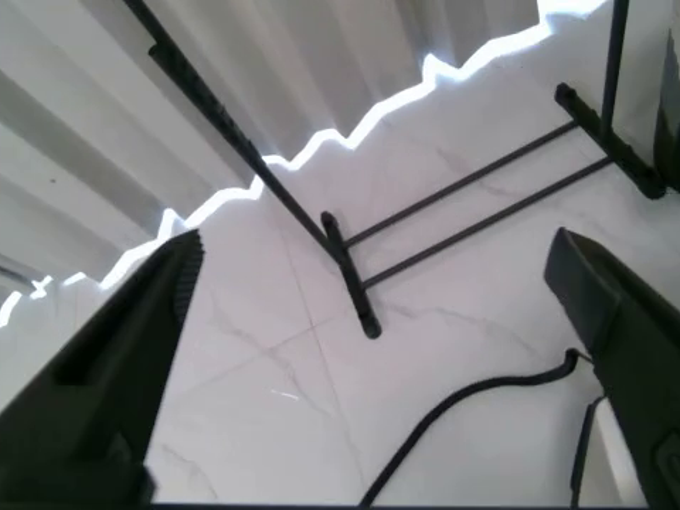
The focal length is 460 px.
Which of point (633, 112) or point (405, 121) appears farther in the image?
point (405, 121)

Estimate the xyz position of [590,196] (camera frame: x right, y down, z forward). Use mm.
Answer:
(597, -139, 1096)

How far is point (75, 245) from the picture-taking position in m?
1.406

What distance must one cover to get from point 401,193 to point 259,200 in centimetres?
45.0

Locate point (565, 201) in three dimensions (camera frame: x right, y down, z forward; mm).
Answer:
(547, -128, 1112)

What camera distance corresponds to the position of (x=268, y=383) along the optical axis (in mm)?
1164

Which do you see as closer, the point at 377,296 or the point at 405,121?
the point at 377,296

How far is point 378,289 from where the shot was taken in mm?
1179

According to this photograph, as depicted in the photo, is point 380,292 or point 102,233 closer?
point 380,292

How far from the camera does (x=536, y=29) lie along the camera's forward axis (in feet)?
4.370

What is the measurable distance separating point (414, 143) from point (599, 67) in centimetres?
52.3

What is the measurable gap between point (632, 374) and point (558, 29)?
4.701 ft

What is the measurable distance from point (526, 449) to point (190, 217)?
114.6cm

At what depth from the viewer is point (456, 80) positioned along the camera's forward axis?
1.370m

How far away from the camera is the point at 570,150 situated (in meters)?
1.165

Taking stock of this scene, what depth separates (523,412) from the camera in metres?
0.932

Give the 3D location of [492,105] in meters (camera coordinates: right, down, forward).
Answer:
(0.430, -0.419, 1.297)

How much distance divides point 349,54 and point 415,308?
713mm

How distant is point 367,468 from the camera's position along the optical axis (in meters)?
0.995

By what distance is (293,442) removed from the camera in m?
1.073

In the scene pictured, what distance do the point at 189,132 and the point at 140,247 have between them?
45.4cm
